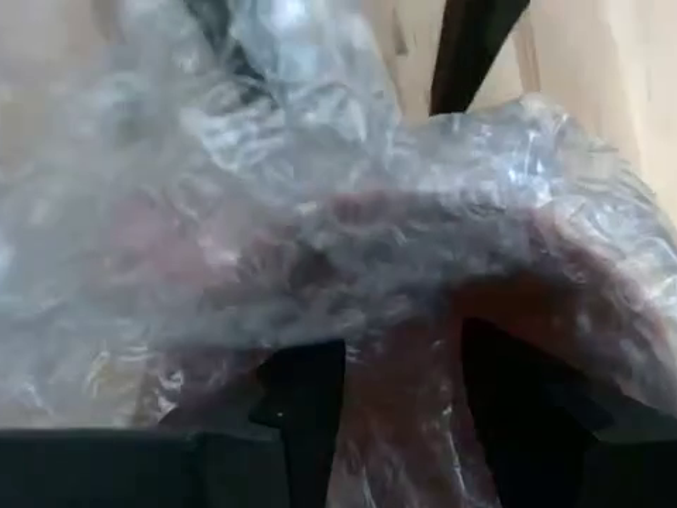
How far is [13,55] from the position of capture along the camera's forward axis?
0.168 meters

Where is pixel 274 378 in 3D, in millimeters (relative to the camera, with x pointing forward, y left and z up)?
(73, 10, -20)

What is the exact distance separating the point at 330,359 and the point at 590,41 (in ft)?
0.590

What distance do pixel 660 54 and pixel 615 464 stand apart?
200mm

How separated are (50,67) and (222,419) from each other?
0.532ft

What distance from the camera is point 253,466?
0.153 feet

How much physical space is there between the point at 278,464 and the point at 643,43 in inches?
8.61

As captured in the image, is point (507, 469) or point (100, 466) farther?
point (507, 469)

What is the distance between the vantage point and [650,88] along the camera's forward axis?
0.181 meters

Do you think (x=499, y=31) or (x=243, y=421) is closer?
(x=243, y=421)

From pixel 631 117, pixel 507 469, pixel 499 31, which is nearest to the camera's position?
pixel 507 469

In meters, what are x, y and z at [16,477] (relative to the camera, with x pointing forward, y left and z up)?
(0.037, 0.025, -0.017)

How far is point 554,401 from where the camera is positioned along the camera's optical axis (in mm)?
64

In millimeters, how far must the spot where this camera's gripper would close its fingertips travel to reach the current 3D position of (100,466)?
81

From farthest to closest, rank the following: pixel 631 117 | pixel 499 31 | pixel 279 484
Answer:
pixel 631 117
pixel 499 31
pixel 279 484

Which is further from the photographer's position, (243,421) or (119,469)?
(243,421)

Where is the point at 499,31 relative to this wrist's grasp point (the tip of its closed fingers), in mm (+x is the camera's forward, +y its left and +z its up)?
(1, -23, 74)

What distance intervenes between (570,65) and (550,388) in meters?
0.163

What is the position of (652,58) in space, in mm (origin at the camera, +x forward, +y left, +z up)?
(183, -131, 82)

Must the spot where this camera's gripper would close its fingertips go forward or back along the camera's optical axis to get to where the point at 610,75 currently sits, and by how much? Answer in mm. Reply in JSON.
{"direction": "forward", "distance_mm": 73}

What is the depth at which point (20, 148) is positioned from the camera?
0.164 meters

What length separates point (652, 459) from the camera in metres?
0.045

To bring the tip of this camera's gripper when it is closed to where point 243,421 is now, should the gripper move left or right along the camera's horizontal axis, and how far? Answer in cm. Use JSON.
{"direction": "left", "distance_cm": 2.9}

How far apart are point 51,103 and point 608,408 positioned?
0.613 feet

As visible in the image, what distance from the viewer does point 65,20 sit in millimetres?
175

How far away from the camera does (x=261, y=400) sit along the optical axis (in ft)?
0.217

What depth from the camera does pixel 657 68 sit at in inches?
7.18
